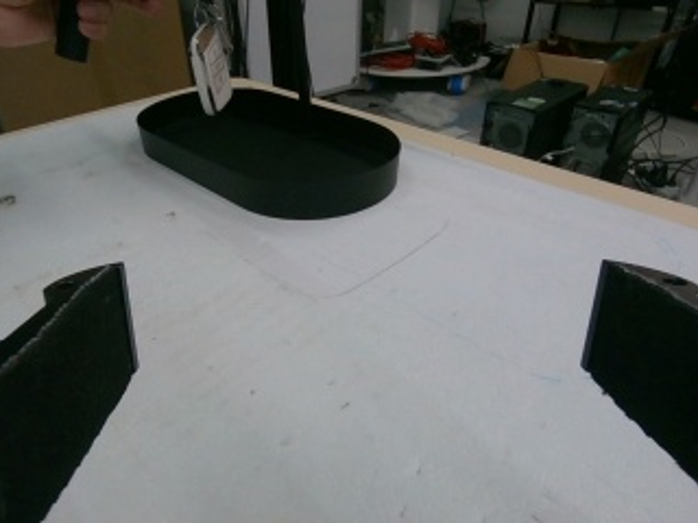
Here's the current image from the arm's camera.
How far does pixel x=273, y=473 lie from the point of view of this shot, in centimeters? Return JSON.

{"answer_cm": 18.9}

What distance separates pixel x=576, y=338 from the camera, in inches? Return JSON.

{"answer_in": 10.1}

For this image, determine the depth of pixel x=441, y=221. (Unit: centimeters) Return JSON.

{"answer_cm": 35.6}

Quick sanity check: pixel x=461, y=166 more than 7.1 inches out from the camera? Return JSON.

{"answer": true}

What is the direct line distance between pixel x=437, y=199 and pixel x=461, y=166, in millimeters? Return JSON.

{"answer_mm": 71}

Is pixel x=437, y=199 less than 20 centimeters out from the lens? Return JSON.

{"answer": false}

